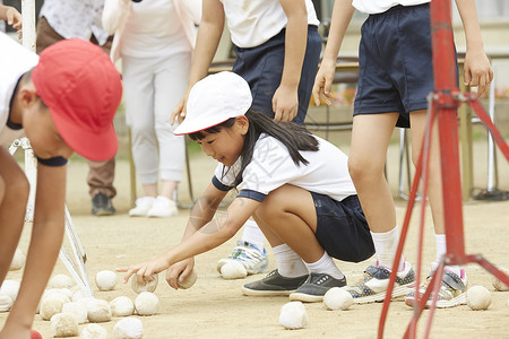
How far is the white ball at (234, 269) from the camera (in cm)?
760.9
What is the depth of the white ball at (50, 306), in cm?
595.3
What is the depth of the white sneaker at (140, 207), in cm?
1214.1
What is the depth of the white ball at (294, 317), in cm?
541.8
